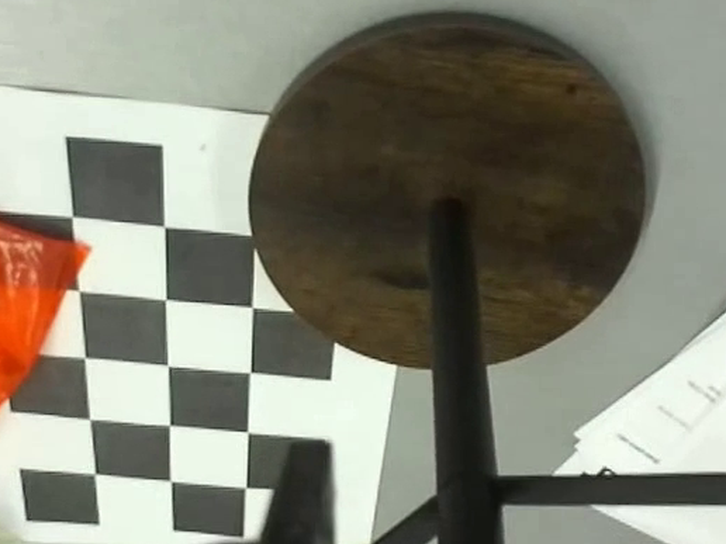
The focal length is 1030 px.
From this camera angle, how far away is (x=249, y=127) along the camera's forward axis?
0.438 metres

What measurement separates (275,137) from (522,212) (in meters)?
0.108

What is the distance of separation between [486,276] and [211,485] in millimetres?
203

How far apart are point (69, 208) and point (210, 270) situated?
0.066 meters

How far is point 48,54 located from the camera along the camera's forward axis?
0.426 m

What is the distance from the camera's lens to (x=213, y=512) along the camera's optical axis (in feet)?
1.846

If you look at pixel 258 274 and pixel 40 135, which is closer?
pixel 40 135

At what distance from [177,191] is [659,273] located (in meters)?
0.219

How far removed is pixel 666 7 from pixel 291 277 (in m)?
0.190

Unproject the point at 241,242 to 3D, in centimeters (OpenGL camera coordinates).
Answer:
(-5.4, 1.3, -46.8)

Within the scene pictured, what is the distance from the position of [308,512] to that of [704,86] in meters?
0.339

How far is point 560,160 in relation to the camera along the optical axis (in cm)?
42.3

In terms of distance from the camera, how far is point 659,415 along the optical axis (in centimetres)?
51.0

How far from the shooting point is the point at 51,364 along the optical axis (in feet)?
1.674

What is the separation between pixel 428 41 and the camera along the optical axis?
40.0cm

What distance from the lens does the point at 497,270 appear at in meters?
0.450

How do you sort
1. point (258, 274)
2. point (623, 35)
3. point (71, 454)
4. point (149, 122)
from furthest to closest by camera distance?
point (71, 454)
point (258, 274)
point (149, 122)
point (623, 35)

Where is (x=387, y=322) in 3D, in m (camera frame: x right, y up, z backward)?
(0.011, -0.023, -0.469)

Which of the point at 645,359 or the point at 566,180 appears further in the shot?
the point at 645,359

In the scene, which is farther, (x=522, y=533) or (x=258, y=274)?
(x=522, y=533)

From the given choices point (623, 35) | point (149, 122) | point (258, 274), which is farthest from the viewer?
point (258, 274)

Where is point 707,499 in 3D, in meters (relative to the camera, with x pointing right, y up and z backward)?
(0.088, -0.058, -0.257)

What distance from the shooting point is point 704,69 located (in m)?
0.415
